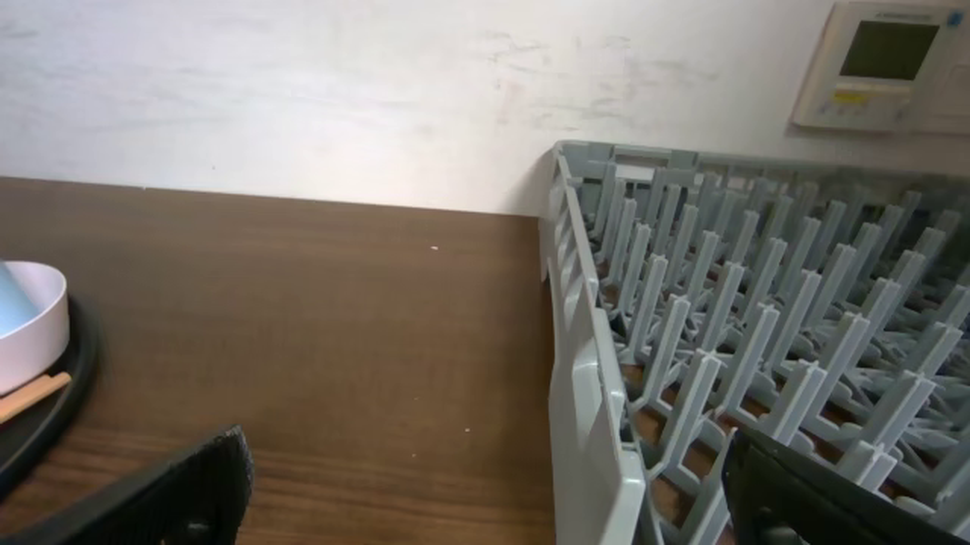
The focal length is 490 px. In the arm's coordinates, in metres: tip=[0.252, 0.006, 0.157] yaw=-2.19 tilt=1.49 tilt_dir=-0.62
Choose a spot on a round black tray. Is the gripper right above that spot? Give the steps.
Round black tray: pixel (32, 432)
Where the gripper would land: below the picture
Offset right in the picture ≈ -0.257 m
Offset up in the picture ≈ 0.137 m
Picture right, in the arm's axes = (cos(yaw), sin(yaw)) = (cos(-2.19), sin(-2.19)) = (-0.580, -0.814)
Picture up, in the arm's axes = (-sin(yaw), cos(yaw)) = (0.814, -0.580)
Move = offset right × picture right + offset up × picture up = -0.257 × (-0.580, -0.814) + 0.137 × (0.814, -0.580) = (0.261, 0.130) m
New position = tip + move = (0.252, 0.006) + (0.261, 0.130) = (0.513, 0.136) m
Length of the move = √(0.261² + 0.130²) = 0.292 m
Lined up (within 0.02 m)? 0.292 ≥ 0.02, so no
